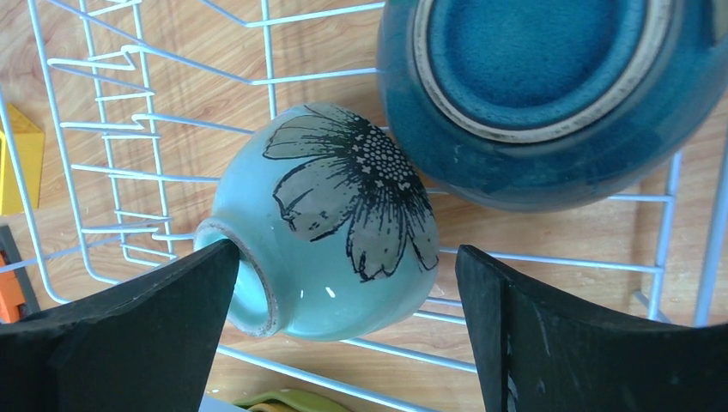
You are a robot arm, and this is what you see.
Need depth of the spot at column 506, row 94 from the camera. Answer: roughly 104 millimeters
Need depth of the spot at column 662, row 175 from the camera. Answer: roughly 163 millimeters
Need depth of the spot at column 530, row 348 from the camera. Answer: roughly 81 millimeters
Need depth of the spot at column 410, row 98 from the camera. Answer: roughly 120 millimeters
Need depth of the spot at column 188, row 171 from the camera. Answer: roughly 292 millimeters
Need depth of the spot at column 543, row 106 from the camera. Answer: roughly 100 millimeters
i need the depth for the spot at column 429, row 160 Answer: roughly 130 millimeters
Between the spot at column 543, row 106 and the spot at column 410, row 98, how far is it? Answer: roughly 40 millimeters
